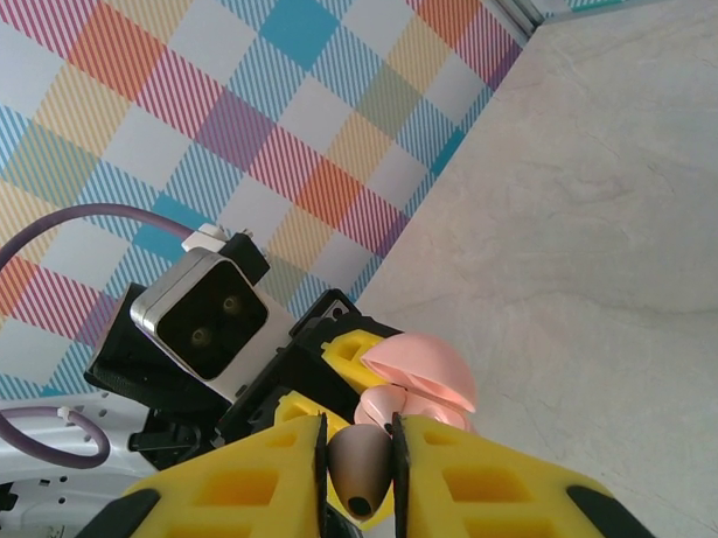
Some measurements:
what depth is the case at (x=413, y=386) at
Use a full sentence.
The case at (x=413, y=386) lies at roughly 160 millimetres from the camera.
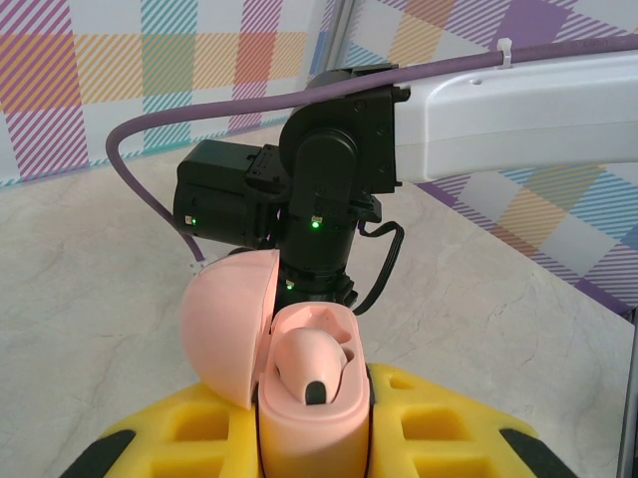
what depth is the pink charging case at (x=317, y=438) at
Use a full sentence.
The pink charging case at (x=317, y=438) lies at roughly 60 millimetres from the camera.
